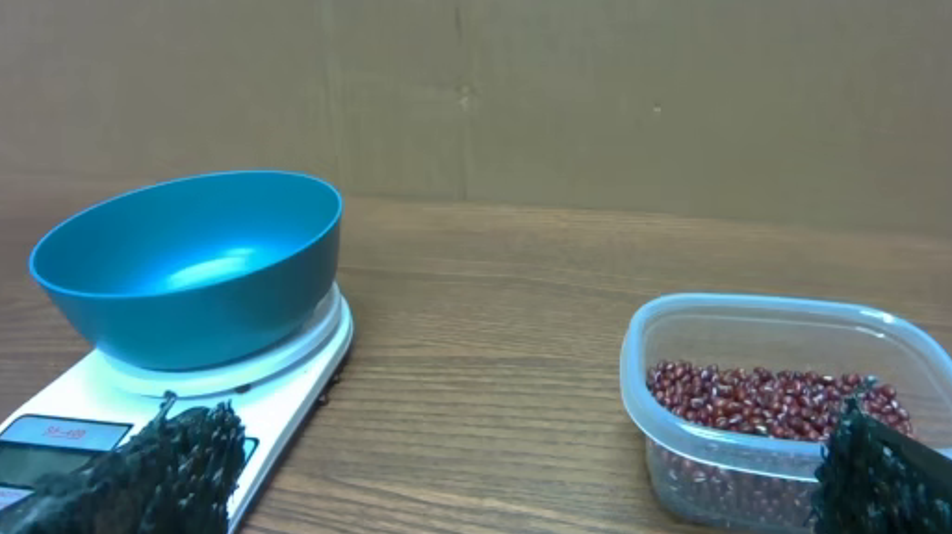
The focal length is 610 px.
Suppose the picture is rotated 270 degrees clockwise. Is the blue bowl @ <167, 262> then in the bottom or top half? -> bottom
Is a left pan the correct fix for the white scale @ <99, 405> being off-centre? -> yes
